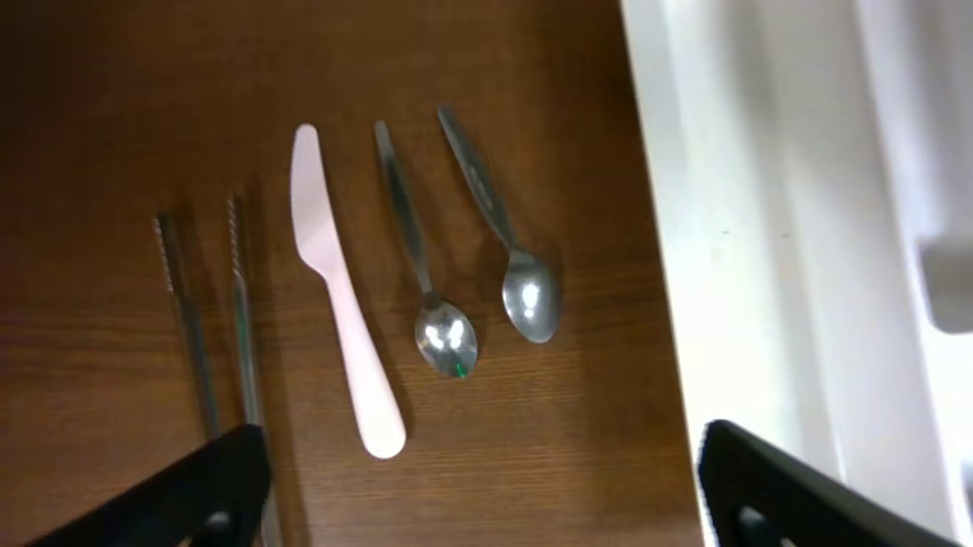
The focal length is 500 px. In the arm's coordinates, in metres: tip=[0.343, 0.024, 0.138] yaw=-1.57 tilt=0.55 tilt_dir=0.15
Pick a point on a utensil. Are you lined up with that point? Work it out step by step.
Utensil: pixel (315, 230)
Going straight down, the gripper lands at: (512, 370)
Gap right in the image ≈ -0.101 m
Gap up in the image ≈ 0.069 m
Image right, in the arm's axes = (cos(yaw), sin(yaw)) = (cos(-1.57), sin(-1.57)) = (0.001, -1.000)
Image up, in the arm's axes = (-sin(yaw), cos(yaw)) = (1.000, 0.001)
Move = gap right * image right + gap up * image up = -0.101 * (0.001, -1.000) + 0.069 * (1.000, 0.001) = (0.069, 0.101) m
Goal = tip + move = (0.343, 0.024) + (0.069, 0.101) = (0.412, 0.125) m
Length of the move = sqrt(0.069^2 + 0.101^2) = 0.122 m
Lined up (within 0.02 m)? 0.122 >= 0.02, so no
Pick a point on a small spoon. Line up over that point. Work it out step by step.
Small spoon: pixel (444, 328)
Going straight down, the gripper lands at: (512, 370)
Gap right in the image ≈ -0.033 m
Gap up in the image ≈ 0.020 m
Image right, in the arm's axes = (cos(yaw), sin(yaw)) = (cos(-1.57), sin(-1.57)) = (0.001, -1.000)
Image up, in the arm's axes = (-sin(yaw), cos(yaw)) = (1.000, 0.001)
Move = gap right * image right + gap up * image up = -0.033 * (0.001, -1.000) + 0.020 * (1.000, 0.001) = (0.020, 0.033) m
Goal = tip + move = (0.343, 0.024) + (0.020, 0.033) = (0.363, 0.057) m
Length of the move = sqrt(0.020^2 + 0.033^2) = 0.039 m
Lined up already (within 0.02 m)? 0.039 >= 0.02, so no
